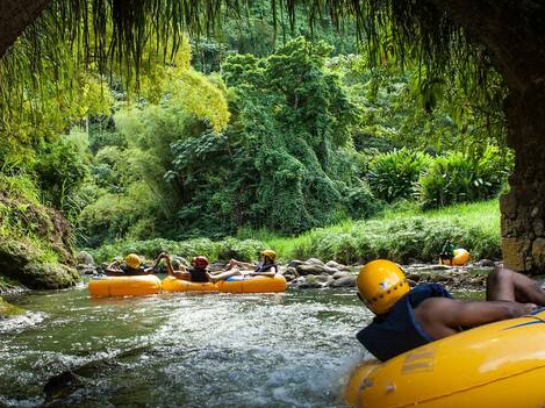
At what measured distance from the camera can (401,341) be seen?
129 inches

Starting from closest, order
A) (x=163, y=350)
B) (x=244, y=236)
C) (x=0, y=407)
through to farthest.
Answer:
(x=0, y=407) → (x=163, y=350) → (x=244, y=236)

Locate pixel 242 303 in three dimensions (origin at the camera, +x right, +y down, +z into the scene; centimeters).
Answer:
(-42, 139, 895)

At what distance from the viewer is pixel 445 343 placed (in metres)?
2.85

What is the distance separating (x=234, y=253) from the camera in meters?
19.5

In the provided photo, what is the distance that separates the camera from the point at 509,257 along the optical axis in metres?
7.28

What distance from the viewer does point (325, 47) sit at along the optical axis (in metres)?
21.7

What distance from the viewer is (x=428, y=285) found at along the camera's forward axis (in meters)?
3.36

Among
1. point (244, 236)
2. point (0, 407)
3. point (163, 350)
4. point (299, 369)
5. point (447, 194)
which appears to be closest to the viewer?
point (0, 407)

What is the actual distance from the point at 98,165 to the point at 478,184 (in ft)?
57.4

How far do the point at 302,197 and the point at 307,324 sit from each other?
641 inches

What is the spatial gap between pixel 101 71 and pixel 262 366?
10.7ft

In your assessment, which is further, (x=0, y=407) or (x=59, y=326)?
(x=59, y=326)

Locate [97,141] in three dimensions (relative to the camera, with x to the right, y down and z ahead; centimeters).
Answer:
(-869, -312, 3139)

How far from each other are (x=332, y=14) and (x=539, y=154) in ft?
8.55

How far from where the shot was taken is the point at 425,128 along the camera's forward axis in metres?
9.19

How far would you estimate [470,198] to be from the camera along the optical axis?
717 inches

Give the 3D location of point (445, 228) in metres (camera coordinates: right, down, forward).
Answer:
(3.80, 0.53, 13.99)

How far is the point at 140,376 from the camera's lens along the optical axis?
13.0ft

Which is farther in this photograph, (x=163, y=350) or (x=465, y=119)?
(x=465, y=119)

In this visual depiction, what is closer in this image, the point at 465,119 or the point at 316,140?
the point at 465,119

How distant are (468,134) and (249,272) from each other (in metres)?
4.71

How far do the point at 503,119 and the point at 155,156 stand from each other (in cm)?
1891
